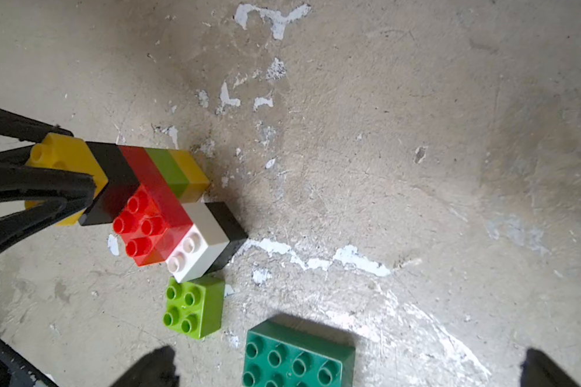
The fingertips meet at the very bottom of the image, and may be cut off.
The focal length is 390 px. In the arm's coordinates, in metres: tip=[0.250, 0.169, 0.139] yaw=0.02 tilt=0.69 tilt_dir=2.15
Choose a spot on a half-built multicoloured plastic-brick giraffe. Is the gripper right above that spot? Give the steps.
Half-built multicoloured plastic-brick giraffe: at (151, 189)
Going straight down, the gripper lands at: (438, 275)
Offset right in the image: about -0.151 m
Offset up in the image: about 0.043 m
Image right, in the arm's axes = (cos(yaw), sin(yaw)) = (cos(0.02), sin(0.02)) = (1.000, 0.020)
Image up, in the arm's axes = (-sin(yaw), cos(yaw)) = (-0.020, 1.000)
Move = offset right * image right + offset up * image up = -0.151 * (1.000, 0.020) + 0.043 * (-0.020, 1.000) = (-0.152, 0.040) m
Target = tip + move = (0.250, 0.169) + (-0.152, 0.040) = (0.098, 0.209) m
Length of the move = sqrt((-0.152)^2 + 0.040^2) = 0.157 m
Lined up (within 0.02 m)? 0.157 >= 0.02, so no
